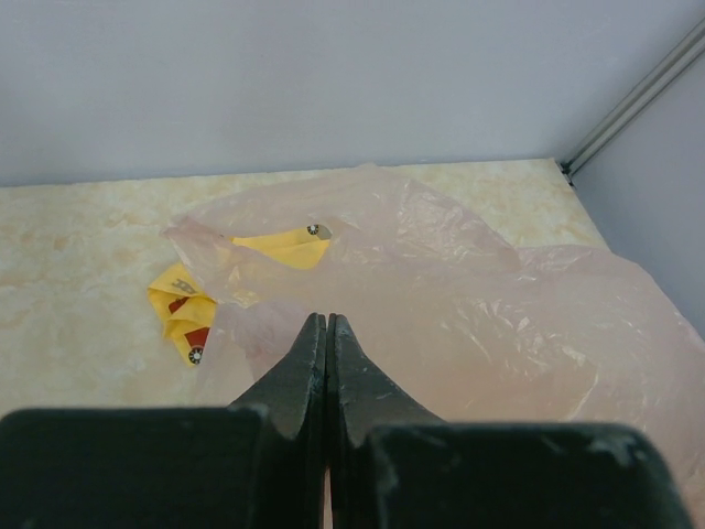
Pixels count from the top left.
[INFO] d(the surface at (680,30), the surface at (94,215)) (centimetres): 87
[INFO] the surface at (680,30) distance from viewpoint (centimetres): 73
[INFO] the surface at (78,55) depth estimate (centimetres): 46
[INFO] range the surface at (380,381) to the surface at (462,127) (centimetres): 73
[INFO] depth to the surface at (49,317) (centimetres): 50
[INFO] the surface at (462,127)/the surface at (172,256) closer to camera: surface at (172,256)
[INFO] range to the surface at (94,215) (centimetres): 58
